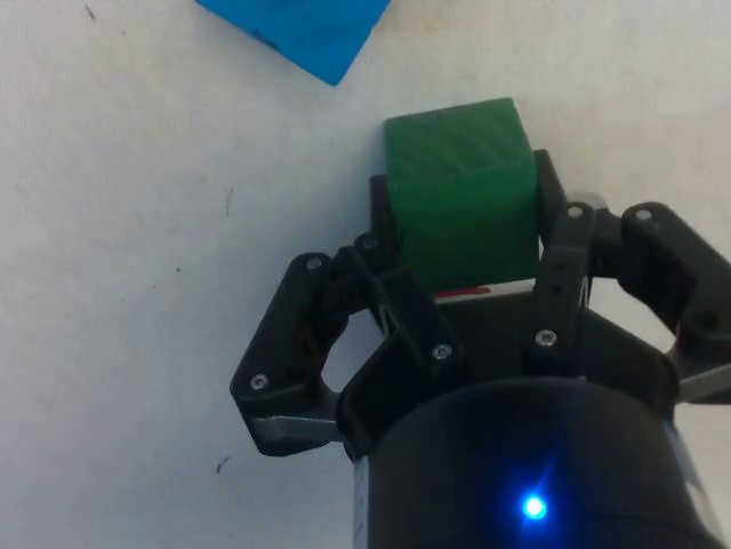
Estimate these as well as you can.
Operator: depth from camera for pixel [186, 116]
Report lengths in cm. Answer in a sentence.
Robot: Pixel [186, 116] sits 26.0 centimetres from the camera.
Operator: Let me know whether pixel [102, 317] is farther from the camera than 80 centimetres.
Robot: No.
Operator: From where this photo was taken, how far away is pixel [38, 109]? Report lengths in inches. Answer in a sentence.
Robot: Along the camera's viewing axis, pixel [38, 109] is 10.1 inches out.
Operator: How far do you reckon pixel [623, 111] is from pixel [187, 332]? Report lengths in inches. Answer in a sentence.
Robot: The direct distance between pixel [623, 111] and pixel [187, 332] works out to 8.3 inches.
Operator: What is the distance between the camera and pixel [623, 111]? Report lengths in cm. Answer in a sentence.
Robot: The distance between the lens and pixel [623, 111] is 26.5 centimetres.
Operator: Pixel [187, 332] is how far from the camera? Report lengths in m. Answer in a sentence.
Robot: The z-distance from the camera to pixel [187, 332] is 0.327 metres.
